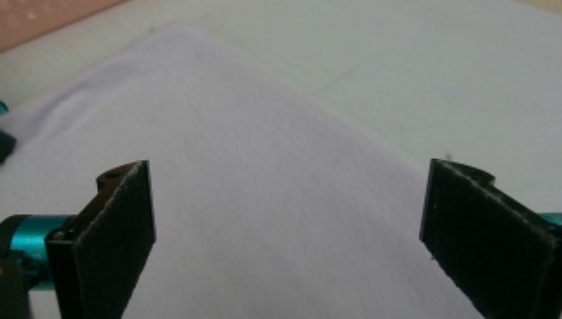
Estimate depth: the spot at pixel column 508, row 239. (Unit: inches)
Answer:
2.9 in
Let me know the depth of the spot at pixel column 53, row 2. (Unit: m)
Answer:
0.314 m
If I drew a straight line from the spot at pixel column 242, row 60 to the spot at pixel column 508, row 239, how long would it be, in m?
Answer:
0.249 m
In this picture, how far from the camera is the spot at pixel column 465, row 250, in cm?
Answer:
8.7 cm
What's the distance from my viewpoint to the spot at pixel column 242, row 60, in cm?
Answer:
29.4 cm
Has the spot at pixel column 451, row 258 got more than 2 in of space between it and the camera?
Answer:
Yep
